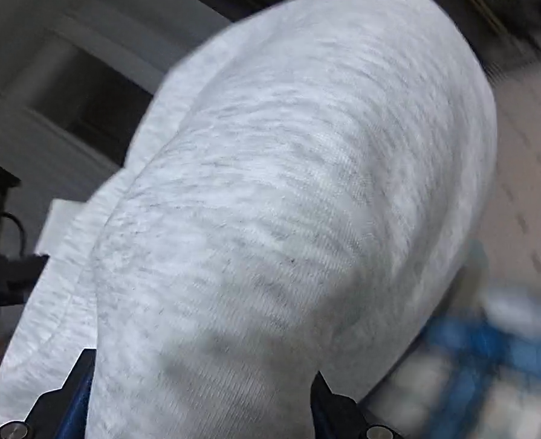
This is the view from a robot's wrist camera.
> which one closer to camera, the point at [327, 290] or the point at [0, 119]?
The point at [327, 290]
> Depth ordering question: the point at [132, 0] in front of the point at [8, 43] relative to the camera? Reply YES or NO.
NO
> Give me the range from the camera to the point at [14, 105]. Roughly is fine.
2.4m
